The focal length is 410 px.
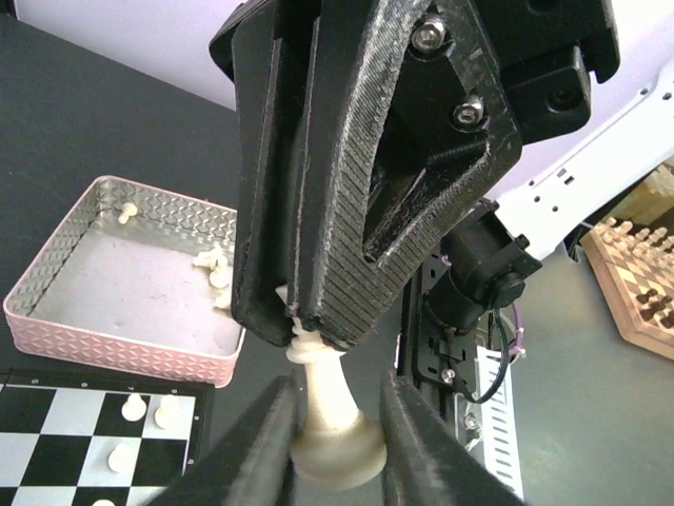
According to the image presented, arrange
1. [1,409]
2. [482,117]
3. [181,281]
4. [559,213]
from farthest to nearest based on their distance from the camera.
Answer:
[181,281] > [559,213] > [1,409] > [482,117]

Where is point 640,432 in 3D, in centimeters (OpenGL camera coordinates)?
(36.7, -21.5, -49.7)

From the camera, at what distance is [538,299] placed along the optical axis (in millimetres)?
603

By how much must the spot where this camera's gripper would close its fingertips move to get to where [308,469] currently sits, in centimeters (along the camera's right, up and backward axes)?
(-0.7, -1.0, 1.2)

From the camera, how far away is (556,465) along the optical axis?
423mm

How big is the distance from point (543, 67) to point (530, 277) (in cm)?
59.3

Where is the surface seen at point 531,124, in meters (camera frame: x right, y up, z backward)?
(0.051, 0.035, -0.109)

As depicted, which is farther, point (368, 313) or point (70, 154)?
point (70, 154)

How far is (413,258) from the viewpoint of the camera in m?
0.09

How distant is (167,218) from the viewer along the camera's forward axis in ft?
1.45

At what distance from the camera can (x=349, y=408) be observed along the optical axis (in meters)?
0.09

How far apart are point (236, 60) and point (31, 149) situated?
481mm

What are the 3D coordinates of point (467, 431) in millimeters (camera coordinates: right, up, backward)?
(126, -173, -405)

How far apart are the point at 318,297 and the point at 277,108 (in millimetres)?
44

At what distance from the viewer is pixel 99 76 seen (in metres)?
0.59

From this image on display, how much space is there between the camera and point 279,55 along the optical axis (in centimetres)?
9.0

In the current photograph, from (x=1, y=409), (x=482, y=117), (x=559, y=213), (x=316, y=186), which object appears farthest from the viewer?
(x=559, y=213)

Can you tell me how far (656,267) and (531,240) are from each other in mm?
563

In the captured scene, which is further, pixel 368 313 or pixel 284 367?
pixel 284 367

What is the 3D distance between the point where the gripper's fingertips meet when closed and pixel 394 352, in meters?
0.36

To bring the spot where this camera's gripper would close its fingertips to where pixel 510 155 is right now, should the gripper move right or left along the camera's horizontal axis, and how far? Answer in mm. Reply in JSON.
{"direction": "right", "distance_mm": 44}

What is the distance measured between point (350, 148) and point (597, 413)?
0.56 meters

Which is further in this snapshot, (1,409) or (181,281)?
(181,281)

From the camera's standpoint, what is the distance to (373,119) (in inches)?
2.98

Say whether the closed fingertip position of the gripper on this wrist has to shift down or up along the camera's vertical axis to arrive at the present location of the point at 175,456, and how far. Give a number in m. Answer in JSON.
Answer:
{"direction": "down", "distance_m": 0.110}

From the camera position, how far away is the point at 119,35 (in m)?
0.67

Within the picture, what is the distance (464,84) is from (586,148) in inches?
12.85
